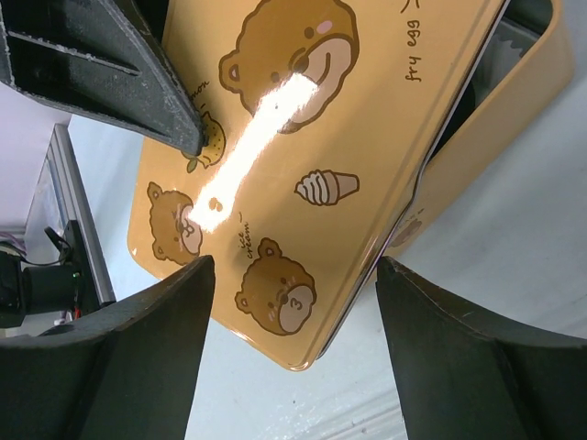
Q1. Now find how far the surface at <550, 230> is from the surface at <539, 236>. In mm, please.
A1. about 5 millimeters

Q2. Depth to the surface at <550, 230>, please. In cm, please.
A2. about 14.3 centimeters

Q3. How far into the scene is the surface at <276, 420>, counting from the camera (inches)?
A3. about 9.6 inches

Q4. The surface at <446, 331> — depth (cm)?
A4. about 7.9 centimeters

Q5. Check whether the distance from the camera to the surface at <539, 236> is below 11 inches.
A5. yes

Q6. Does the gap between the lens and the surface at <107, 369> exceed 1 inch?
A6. yes

